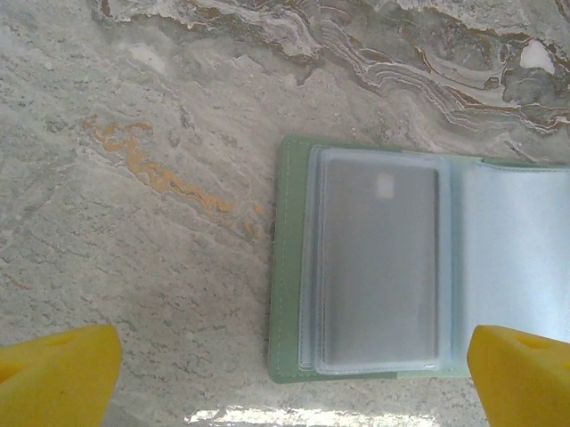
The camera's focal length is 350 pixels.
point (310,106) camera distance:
0.164m.
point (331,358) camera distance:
0.153m.
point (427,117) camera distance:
0.174m.
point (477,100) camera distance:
0.180m.
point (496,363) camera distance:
0.082m.
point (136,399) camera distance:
0.138m.
